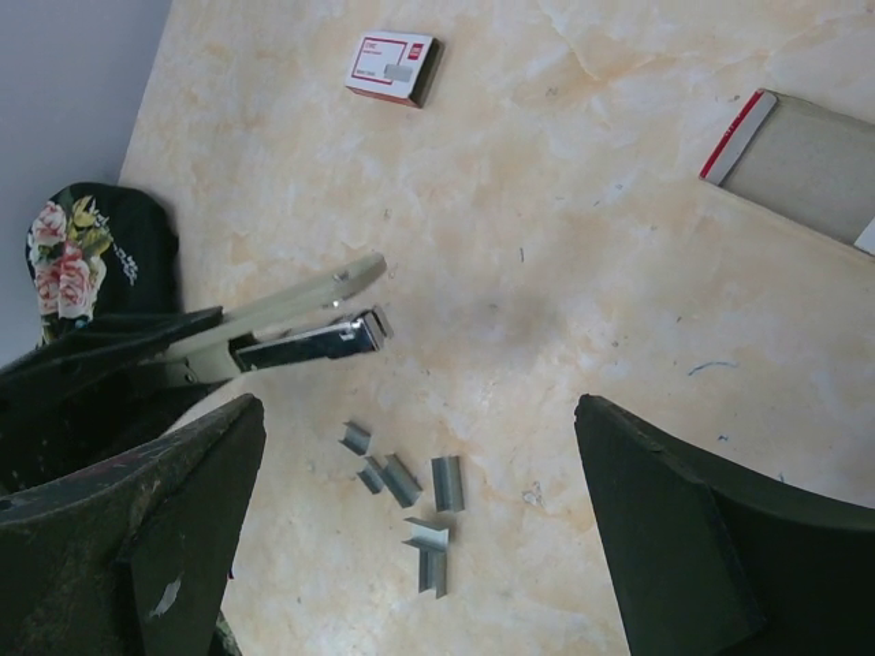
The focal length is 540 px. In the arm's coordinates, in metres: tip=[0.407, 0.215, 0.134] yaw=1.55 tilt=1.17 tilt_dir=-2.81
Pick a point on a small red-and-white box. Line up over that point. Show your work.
Small red-and-white box: pixel (393, 69)
Where the gripper would land: (593, 413)
Gap right in the image ≈ -0.109 m
Gap up in the image ≈ 0.210 m
Image right, in the arm's axes = (cos(yaw), sin(yaw)) = (cos(1.55), sin(1.55)) = (0.021, 1.000)
Image up, in the arm's axes = (-sin(yaw), cos(yaw)) = (-1.000, 0.021)
Move = gap right × image right + gap up × image up = -0.109 × (0.021, 1.000) + 0.210 × (-1.000, 0.021) = (-0.212, -0.105) m
Target = tip + move = (0.407, 0.215) + (-0.212, -0.105) = (0.195, 0.110) m
Distance to move = √((-0.212)² + (-0.105)²) = 0.237 m
Lined up before moving (within 0.02 m)? 0.237 ≥ 0.02, so no
